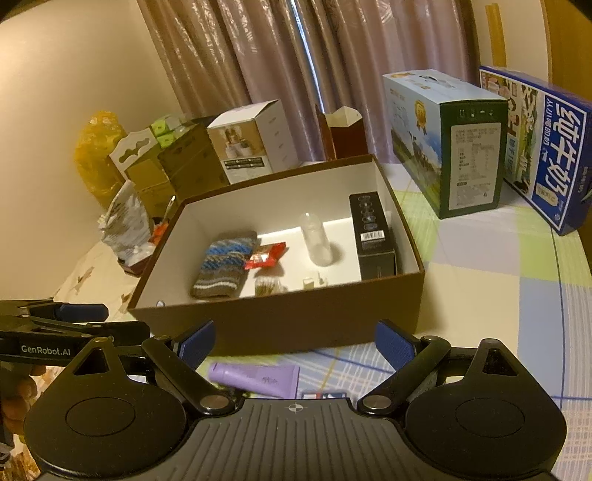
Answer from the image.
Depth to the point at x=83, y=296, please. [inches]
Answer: 42.5 inches
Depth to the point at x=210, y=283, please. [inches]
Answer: 17.0 inches
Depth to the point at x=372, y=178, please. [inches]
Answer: 16.6 inches
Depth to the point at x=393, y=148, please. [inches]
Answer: 23.3 inches
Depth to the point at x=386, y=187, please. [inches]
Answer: 13.7 inches
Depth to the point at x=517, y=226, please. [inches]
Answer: 13.9 inches
